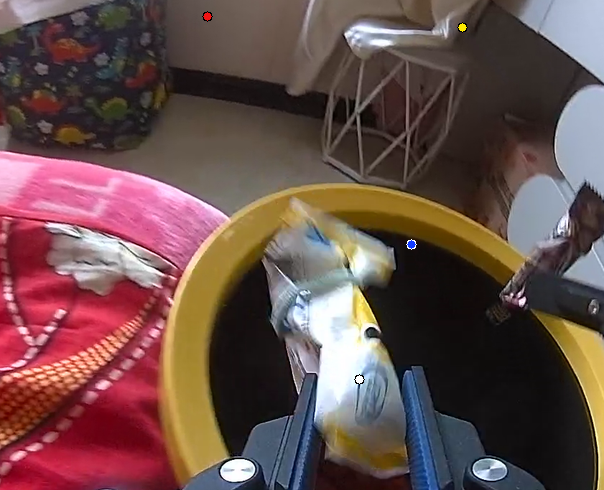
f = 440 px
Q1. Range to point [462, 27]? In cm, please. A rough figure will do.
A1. 99 centimetres

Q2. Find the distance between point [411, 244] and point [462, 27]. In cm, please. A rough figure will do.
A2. 95 centimetres

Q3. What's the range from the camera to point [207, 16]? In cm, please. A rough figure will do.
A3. 124 centimetres

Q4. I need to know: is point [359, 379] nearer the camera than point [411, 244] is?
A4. Yes

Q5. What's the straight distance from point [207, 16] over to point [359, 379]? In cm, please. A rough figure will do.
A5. 140 centimetres

